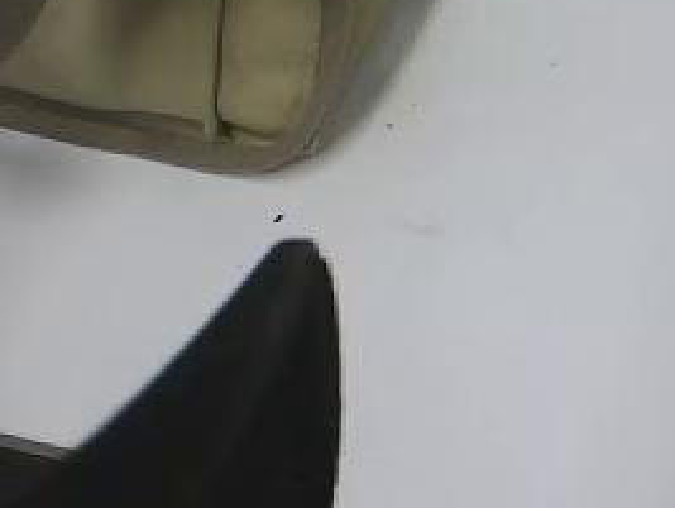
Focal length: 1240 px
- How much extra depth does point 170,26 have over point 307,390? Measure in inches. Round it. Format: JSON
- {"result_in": 11}
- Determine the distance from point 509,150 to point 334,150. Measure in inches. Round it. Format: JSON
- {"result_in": 2}
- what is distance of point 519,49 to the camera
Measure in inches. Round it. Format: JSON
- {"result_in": 16}
